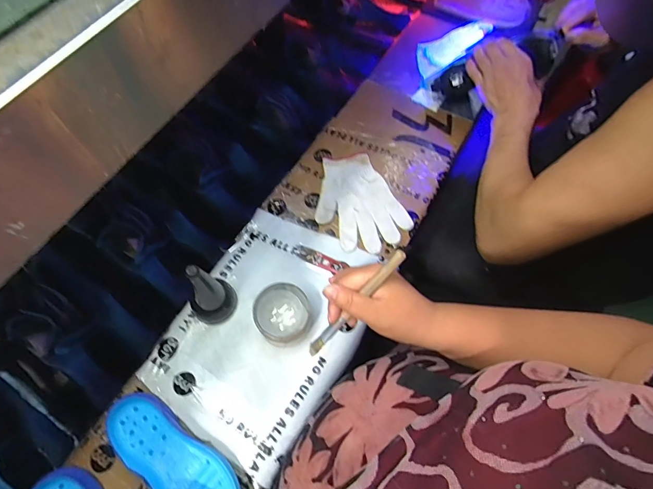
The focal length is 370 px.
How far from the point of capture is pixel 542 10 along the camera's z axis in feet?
3.499

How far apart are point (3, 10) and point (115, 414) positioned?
0.466 metres

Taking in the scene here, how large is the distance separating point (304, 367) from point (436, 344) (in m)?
0.225

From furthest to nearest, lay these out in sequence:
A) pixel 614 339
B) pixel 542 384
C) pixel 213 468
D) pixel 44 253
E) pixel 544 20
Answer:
pixel 544 20
pixel 44 253
pixel 213 468
pixel 614 339
pixel 542 384

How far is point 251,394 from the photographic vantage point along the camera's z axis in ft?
1.690

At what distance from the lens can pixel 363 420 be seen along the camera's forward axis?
362 millimetres

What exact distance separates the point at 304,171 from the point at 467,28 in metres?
0.536

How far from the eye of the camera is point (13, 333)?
54.5 cm

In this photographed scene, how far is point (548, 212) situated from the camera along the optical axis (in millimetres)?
497

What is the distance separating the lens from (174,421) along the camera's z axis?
1.561ft

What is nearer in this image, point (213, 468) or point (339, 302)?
point (339, 302)

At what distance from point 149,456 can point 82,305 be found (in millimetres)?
311

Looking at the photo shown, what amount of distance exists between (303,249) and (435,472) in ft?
1.360

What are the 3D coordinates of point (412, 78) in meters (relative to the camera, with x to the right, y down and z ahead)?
(0.182, -0.359, 0.815)

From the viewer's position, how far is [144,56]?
261mm

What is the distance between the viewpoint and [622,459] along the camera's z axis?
21.2cm

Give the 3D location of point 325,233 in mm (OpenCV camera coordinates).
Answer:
(-4, -19, 633)

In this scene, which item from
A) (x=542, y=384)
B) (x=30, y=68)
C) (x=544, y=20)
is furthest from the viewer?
(x=544, y=20)

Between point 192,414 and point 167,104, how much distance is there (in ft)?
1.353

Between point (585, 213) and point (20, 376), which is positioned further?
point (20, 376)

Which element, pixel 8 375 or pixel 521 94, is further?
pixel 8 375

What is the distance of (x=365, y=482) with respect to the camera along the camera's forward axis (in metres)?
0.262

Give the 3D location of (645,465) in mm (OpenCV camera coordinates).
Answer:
(164, 115, 205)
